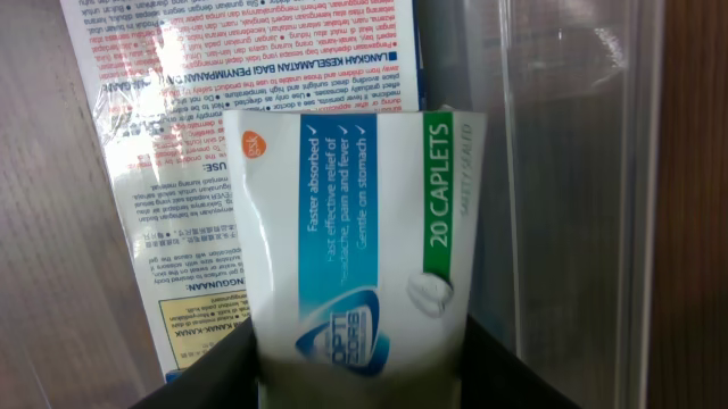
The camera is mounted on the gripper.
> In three-dimensional space, how far apart are the surface at [585, 305] and the surface at [108, 256]? Tell me briefly.
About 21.8 centimetres, straight-line.
> How far does the surface at [397, 46] lie from the point of view of this shot? Tell me briefly.
12.0 centimetres, roughly.
> What's the spatial distance between the surface at [689, 158] and the surface at [485, 99]? Tell me briefly.
I get 10.4 centimetres.
> Compare the surface at [108, 256] with the surface at [350, 290]: which one is closer to the camera? Tell me briefly.
The surface at [350, 290].
> The surface at [350, 290] from the surface at [397, 46], distance? Tell me briefly.
Straight line: 8.6 centimetres.
> Tell me the distance between the camera and the surface at [485, 99]. Tell me briefly.
It's roughly 15.1 centimetres from the lens.
> depth of the surface at [585, 305]
Tell me briefly.
Roughly 18.0 centimetres.
